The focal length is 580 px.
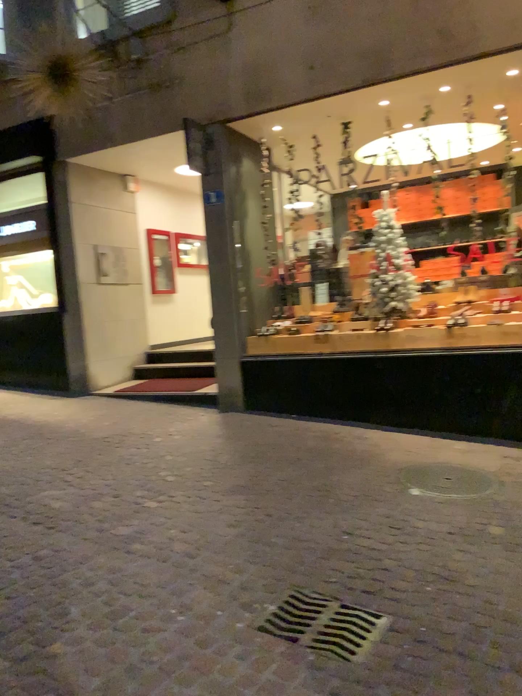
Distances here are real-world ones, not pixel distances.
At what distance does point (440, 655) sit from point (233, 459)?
2.60 m

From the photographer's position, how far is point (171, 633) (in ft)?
7.77

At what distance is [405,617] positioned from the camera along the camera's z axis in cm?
249

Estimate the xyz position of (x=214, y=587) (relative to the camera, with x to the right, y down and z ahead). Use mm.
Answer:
(-214, 1174, 2740)

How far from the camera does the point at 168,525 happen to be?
11.2 feet

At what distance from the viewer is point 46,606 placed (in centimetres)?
256

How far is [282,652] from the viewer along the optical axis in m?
2.28

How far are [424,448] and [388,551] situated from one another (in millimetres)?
2027

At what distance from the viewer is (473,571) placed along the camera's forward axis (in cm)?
286

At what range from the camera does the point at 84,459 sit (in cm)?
462

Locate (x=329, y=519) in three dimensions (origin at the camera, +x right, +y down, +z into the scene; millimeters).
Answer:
(419, 1083, 3488)

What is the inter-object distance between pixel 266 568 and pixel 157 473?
1620 mm

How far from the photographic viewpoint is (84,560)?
2992 mm

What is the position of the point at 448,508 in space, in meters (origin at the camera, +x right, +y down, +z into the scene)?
(1.19, 1.06, 3.62)

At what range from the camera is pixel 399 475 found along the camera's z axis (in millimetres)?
4230
